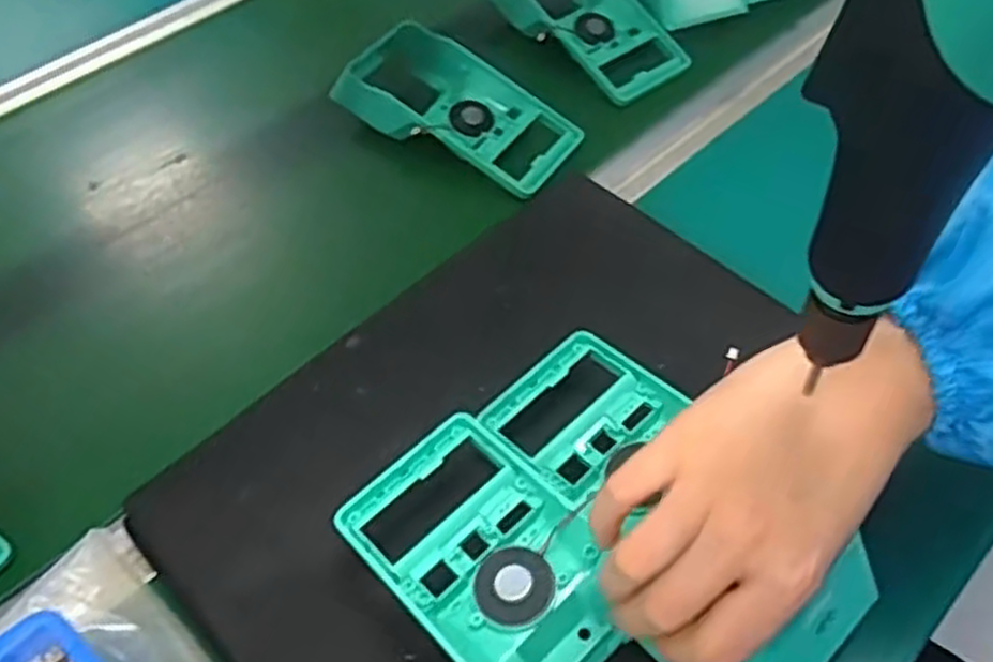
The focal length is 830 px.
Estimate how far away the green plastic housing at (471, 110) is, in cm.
62.6
